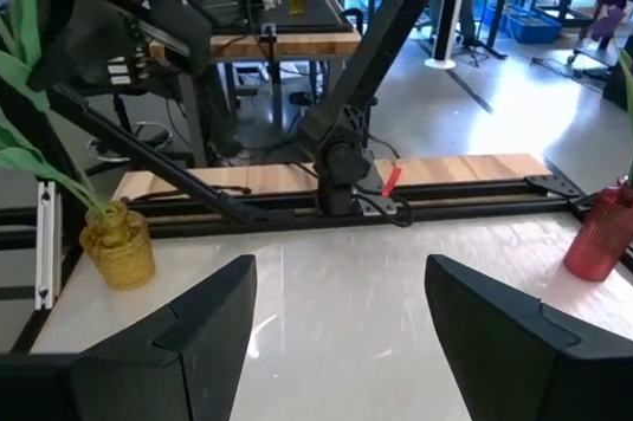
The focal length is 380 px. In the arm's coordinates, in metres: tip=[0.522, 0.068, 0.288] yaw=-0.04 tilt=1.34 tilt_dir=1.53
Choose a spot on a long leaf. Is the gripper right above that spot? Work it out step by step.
Long leaf: pixel (6, 65)
Where the gripper would land: below the picture
Error right in the picture ≈ -0.218 m
Error up in the picture ≈ 0.186 m
Picture right, in the arm's axes = (cos(yaw), sin(yaw)) = (cos(-0.04), sin(-0.04)) = (0.999, -0.040)
Picture up, in the arm's axes = (-sin(yaw), cos(yaw)) = (0.040, 0.999)
Move = error right × picture right + error up × picture up = -0.218 × (0.999, -0.040) + 0.186 × (0.040, 0.999) = (-0.210, 0.195) m
Target = tip + move = (0.522, 0.068) + (-0.210, 0.195) = (0.312, 0.263) m
Distance to move = √((-0.210)² + 0.195²) = 0.287 m
Lined up (within 0.02 m)? 0.287 ≥ 0.02, so no
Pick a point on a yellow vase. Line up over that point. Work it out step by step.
Yellow vase: pixel (115, 238)
Where the gripper would land: below the picture
Error right in the picture ≈ -0.239 m
Error up in the picture ≈ 0.263 m
Picture right, in the arm's axes = (cos(yaw), sin(yaw)) = (cos(-0.04), sin(-0.04)) = (0.999, -0.040)
Picture up, in the arm's axes = (-sin(yaw), cos(yaw)) = (0.040, 0.999)
Move = error right × picture right + error up × picture up = -0.239 × (0.999, -0.040) + 0.263 × (0.040, 0.999) = (-0.228, 0.272) m
Target = tip + move = (0.522, 0.068) + (-0.228, 0.272) = (0.294, 0.340) m
Distance to move = √((-0.228)² + 0.272²) = 0.355 m
Lined up before the move (within 0.02 m)? 0.355 ≥ 0.02, so no
